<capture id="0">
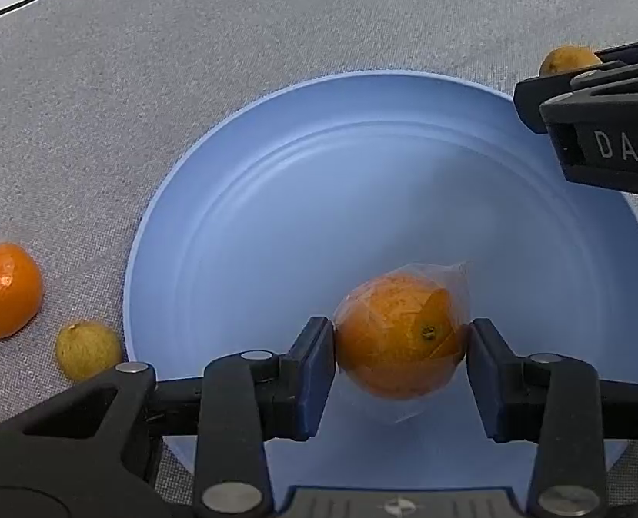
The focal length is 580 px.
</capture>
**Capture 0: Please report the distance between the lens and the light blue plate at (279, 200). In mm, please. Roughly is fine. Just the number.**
243

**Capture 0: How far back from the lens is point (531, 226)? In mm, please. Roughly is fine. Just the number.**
232

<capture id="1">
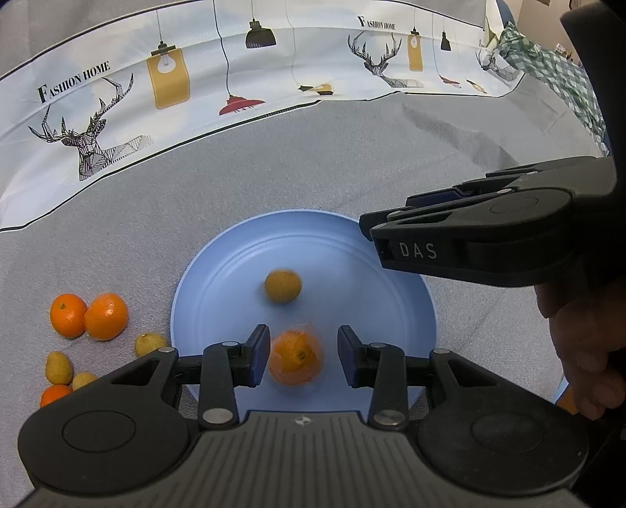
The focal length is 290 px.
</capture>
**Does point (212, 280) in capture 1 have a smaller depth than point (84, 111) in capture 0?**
yes

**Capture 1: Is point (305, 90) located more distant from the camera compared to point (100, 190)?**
yes

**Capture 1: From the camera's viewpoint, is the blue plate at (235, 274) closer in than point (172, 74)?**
yes

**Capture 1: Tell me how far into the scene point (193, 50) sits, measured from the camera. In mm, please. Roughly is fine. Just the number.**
362

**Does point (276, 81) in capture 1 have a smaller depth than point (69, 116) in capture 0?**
no

